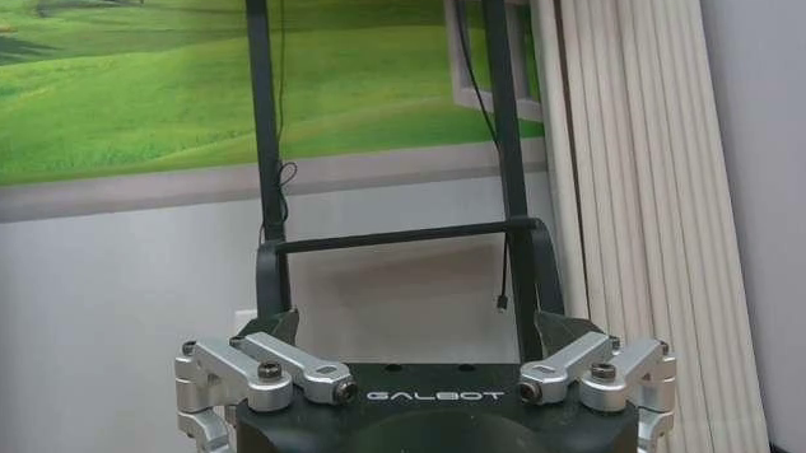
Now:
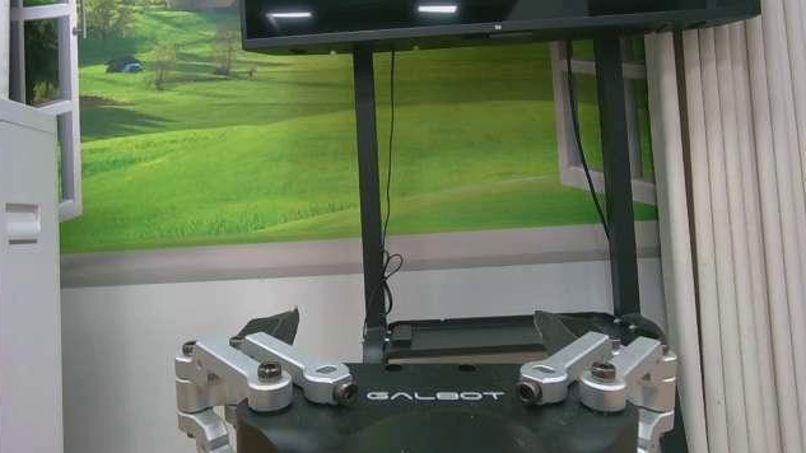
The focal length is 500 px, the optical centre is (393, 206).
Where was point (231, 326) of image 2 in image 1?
[127, 259]
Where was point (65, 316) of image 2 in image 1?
out of view
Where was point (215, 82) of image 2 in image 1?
[103, 8]
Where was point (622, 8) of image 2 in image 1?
out of view
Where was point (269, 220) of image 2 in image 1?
[165, 148]
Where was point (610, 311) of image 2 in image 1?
[504, 224]
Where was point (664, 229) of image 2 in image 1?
[548, 144]
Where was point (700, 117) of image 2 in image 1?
[574, 31]
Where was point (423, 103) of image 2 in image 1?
[319, 29]
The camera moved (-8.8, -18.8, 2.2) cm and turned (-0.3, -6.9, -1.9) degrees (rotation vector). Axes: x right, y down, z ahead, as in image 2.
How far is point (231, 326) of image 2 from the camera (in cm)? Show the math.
In image 1: (127, 259)
Lens distortion: small
Without the rotation = (127, 259) rotated by (0.3, 6.9, 1.9) degrees = (199, 246)
Disparity in y = 246 - 326 = -80 px
Pixels from centre = 246 - 206 = 40 px
Depth = (focal length * move down - pixels from centre * move ahead) / disparity = (500 * (-18.8) - 40 * 2.2) / (-80) = (-9400 - 88) / (-80) = -9488 / (-80) = 118.6 cm
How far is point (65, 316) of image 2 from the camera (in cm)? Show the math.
In image 1: out of view, so can't triangulate
Depth by eye ≈ 120.6 cm
